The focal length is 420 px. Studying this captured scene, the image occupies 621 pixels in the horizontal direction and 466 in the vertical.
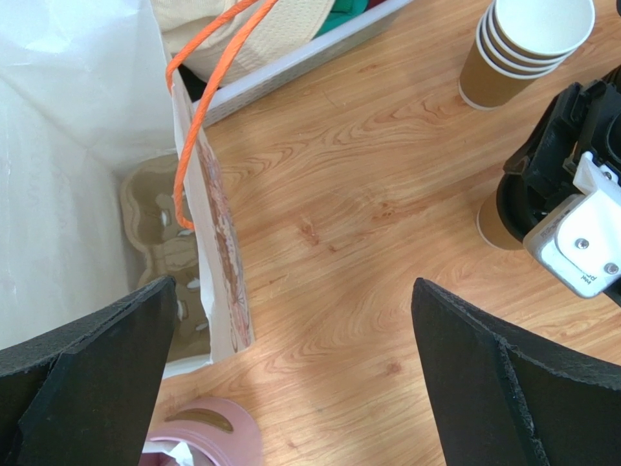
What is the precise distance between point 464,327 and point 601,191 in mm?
159

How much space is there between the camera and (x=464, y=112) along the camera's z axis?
1.656 ft

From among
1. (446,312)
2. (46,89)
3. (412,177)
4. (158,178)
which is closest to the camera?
(446,312)

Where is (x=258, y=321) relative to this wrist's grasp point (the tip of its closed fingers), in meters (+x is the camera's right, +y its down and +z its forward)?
(-0.050, 0.075, 0.302)

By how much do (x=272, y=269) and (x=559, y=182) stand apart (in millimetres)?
288

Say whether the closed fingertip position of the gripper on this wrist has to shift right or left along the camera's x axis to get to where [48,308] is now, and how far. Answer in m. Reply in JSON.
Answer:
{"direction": "left", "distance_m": 0.165}

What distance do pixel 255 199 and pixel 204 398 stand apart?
0.727 ft

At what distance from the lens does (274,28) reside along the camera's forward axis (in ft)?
1.305

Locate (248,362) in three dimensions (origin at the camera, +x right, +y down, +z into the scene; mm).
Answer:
(-66, 137, 443)

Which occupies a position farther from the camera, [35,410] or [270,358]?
[270,358]

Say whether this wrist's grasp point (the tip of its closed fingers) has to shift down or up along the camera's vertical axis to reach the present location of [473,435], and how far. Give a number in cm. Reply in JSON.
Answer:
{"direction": "down", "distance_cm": 2.7}

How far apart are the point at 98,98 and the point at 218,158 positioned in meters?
0.184

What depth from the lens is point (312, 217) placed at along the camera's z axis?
0.476 metres

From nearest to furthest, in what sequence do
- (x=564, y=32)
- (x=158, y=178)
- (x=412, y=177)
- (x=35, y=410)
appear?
(x=35, y=410)
(x=564, y=32)
(x=158, y=178)
(x=412, y=177)

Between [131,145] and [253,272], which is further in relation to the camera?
[253,272]

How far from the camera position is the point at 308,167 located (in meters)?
0.487

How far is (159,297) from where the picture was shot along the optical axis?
0.127m

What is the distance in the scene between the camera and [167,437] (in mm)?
284

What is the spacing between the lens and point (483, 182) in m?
0.488

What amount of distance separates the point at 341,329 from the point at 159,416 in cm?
21.1

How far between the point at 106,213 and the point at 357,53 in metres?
0.346

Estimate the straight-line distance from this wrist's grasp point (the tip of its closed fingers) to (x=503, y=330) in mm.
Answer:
73

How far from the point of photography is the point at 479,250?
0.472 m

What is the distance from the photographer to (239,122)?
497 mm

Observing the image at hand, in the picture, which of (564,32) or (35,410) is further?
(564,32)

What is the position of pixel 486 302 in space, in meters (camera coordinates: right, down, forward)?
(0.191, 0.076, 0.461)

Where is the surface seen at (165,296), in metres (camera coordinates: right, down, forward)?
(-0.047, 0.021, 0.133)
